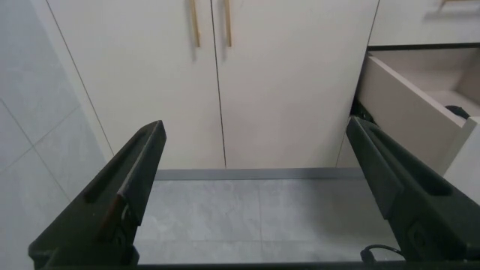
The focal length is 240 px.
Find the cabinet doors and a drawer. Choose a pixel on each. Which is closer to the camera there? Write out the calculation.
Cabinet doors: at (292, 75), depth ≈ 72.4 cm
Drawer: at (409, 94), depth ≈ 53.7 cm
Comparison: 53.7 < 72.4
Answer: drawer
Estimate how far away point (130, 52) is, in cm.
68.0
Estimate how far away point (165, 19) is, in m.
0.630
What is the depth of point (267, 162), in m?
0.942
